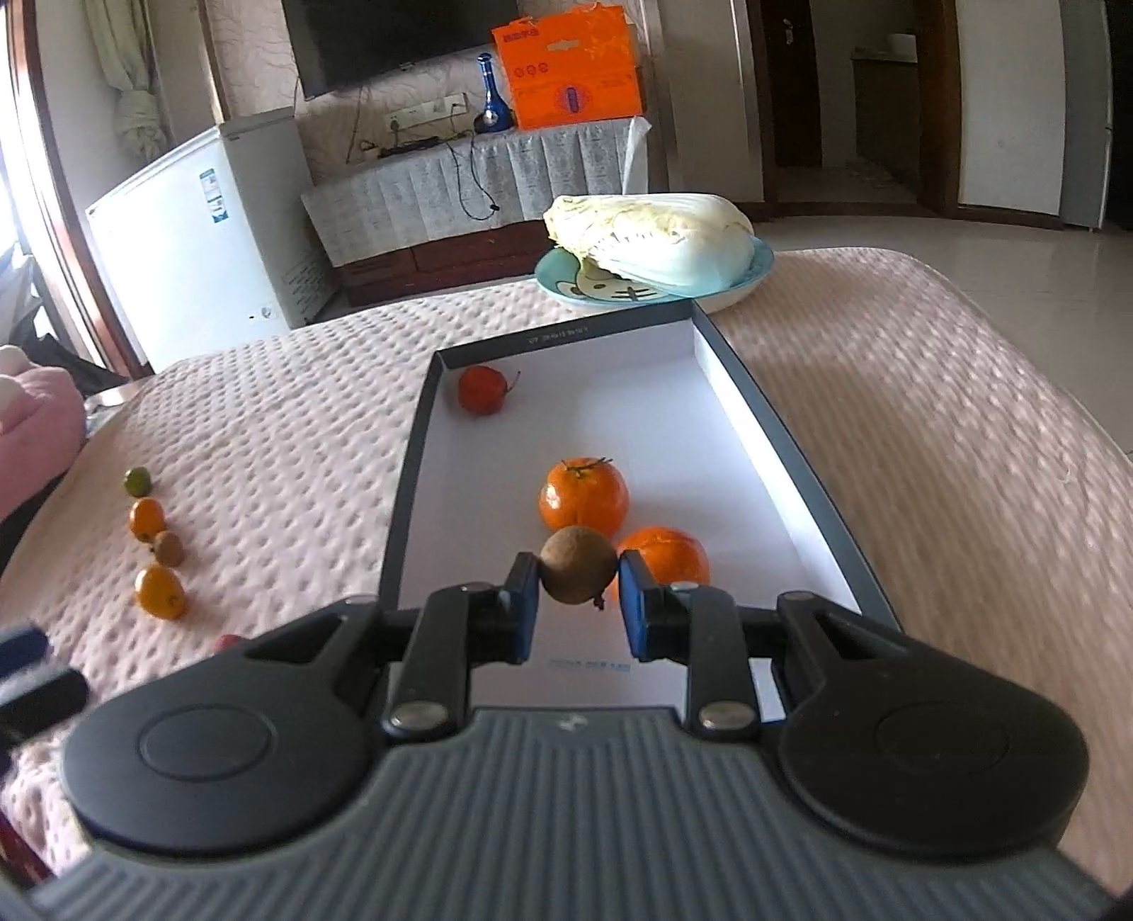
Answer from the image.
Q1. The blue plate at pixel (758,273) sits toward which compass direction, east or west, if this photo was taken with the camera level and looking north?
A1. east

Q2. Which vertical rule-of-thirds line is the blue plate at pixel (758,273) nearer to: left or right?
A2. right

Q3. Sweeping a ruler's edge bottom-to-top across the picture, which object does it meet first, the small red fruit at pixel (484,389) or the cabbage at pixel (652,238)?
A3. the small red fruit

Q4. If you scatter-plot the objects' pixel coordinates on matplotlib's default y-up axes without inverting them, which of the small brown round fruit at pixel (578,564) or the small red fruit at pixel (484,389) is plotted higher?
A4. the small brown round fruit

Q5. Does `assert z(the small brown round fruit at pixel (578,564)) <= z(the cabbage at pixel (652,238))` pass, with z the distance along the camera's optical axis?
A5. yes

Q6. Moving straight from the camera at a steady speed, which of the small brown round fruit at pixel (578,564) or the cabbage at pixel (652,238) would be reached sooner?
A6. the small brown round fruit

